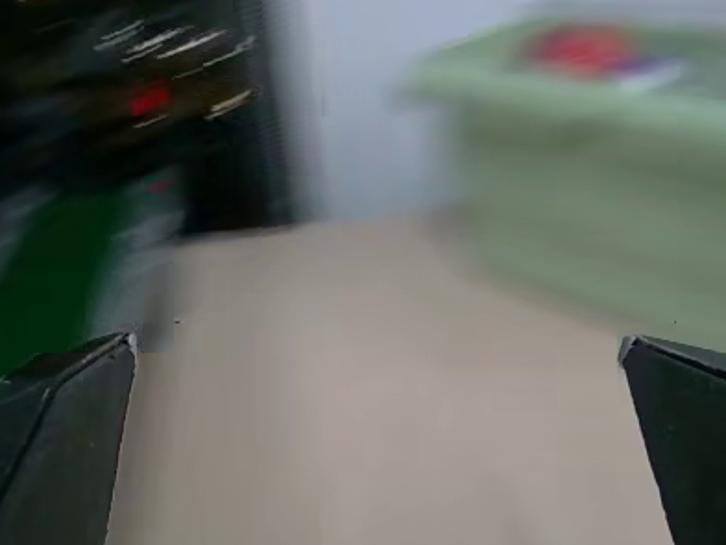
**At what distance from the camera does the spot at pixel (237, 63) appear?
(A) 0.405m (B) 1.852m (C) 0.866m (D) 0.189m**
C

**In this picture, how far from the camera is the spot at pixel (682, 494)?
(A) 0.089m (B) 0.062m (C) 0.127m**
A

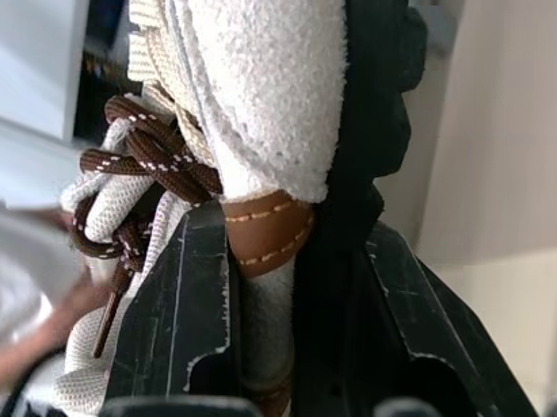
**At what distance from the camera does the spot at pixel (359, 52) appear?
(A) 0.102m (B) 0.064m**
B

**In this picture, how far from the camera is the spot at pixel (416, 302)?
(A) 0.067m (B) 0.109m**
A

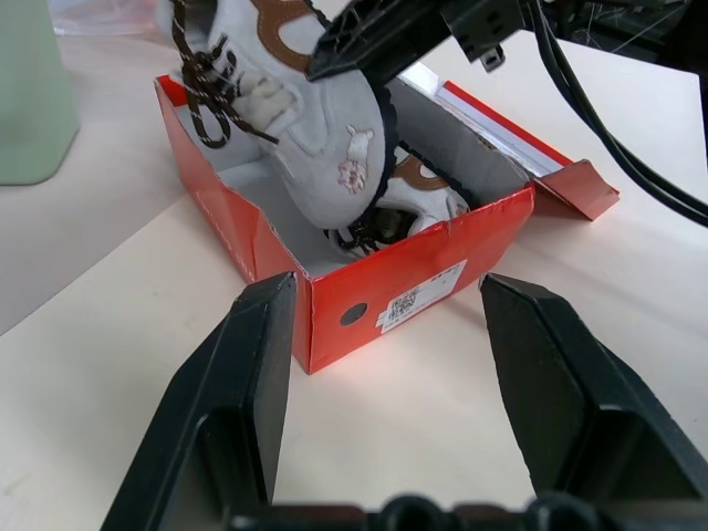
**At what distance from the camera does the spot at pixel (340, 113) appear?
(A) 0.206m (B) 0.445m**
A

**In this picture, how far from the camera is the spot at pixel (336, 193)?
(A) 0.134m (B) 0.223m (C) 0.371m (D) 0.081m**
B

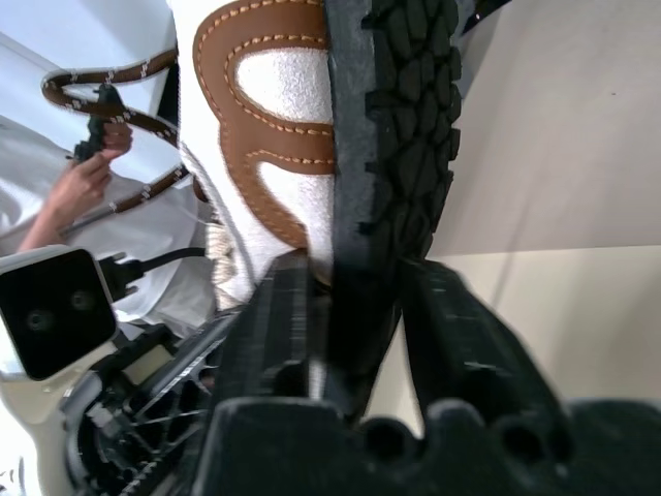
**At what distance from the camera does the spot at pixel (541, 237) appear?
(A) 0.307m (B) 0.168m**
A

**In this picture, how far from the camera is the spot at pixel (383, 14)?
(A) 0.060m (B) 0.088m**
B

